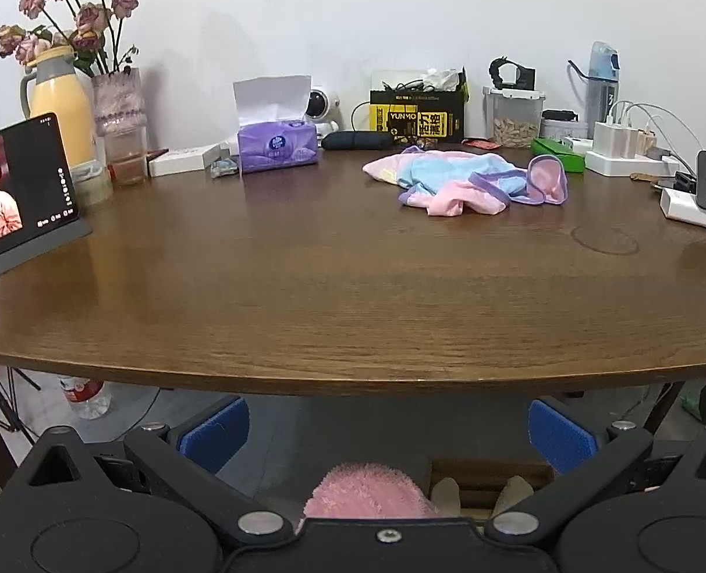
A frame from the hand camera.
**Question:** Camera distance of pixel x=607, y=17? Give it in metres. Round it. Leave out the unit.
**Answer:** 0.71

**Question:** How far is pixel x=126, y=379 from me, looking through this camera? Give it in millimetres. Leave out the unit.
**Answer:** 268

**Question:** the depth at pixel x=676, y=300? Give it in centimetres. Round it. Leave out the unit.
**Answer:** 29

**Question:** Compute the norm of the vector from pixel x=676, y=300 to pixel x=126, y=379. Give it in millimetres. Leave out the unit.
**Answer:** 427

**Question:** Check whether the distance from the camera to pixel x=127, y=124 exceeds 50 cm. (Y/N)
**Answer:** Y

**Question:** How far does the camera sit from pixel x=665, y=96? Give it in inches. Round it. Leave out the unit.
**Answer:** 30

